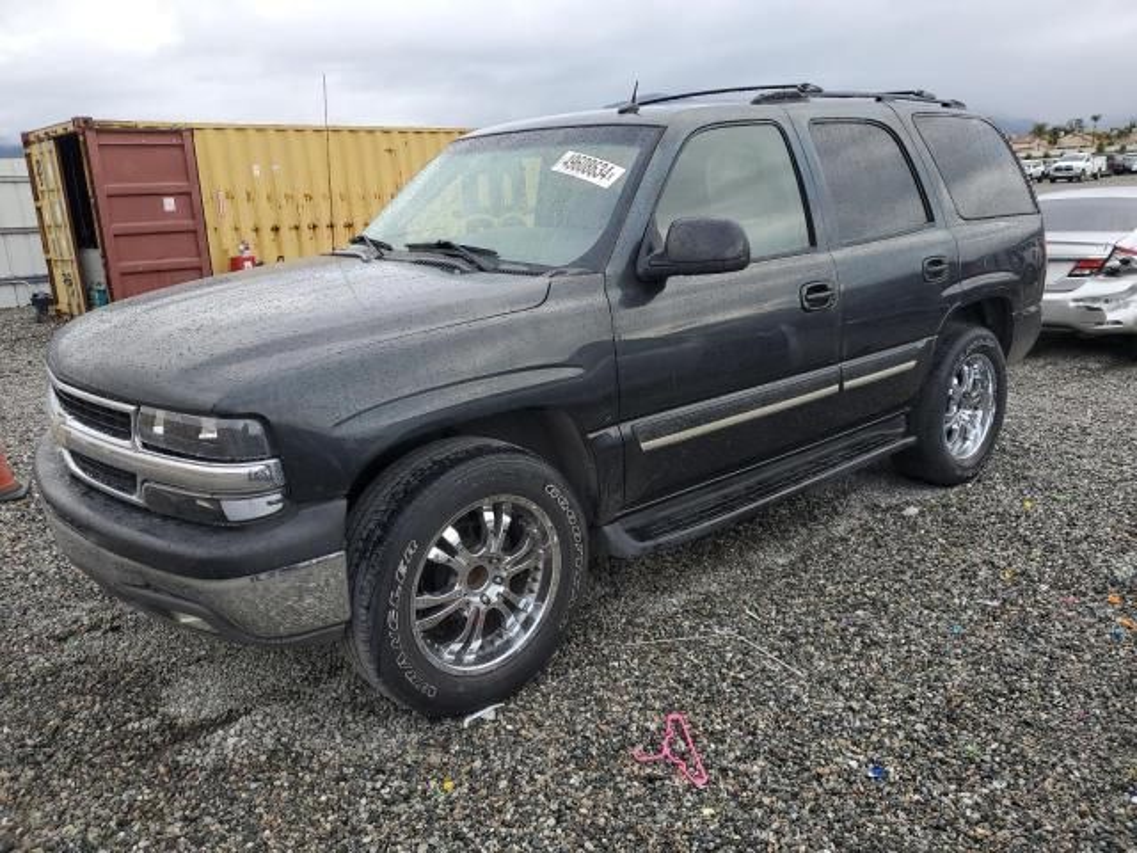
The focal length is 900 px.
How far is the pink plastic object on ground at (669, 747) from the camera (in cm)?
267.6
